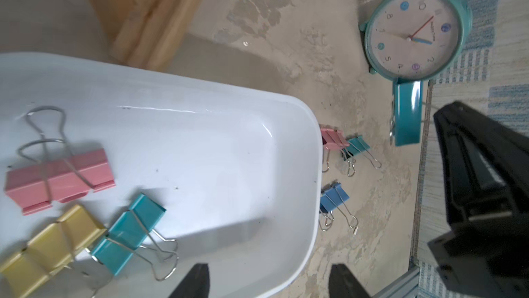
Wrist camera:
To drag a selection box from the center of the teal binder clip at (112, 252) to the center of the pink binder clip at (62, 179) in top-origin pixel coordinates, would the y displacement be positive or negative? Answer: Negative
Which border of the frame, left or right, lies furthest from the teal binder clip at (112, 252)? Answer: Right
